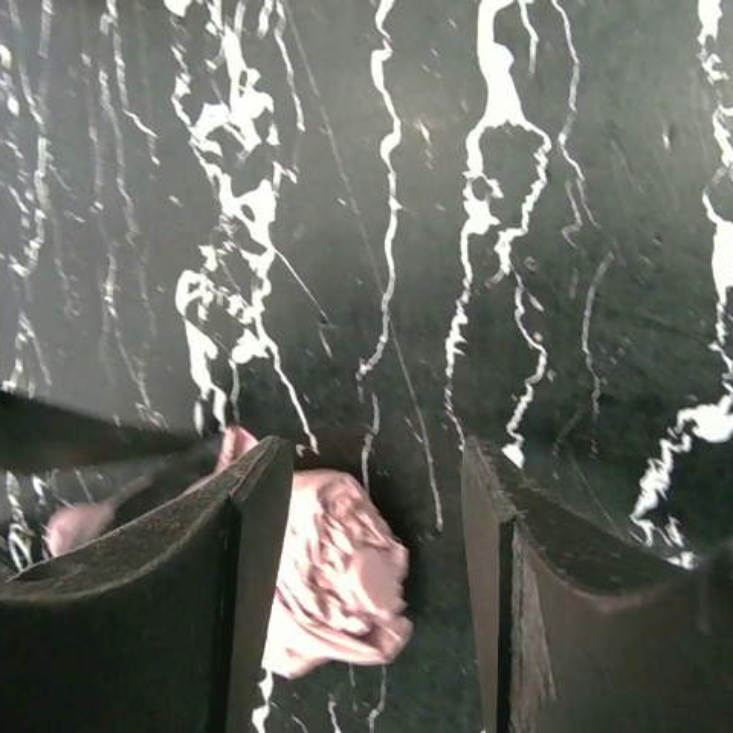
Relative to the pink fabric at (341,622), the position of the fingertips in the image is higher.
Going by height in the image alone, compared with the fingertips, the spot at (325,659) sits lower.
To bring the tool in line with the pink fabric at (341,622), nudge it left.
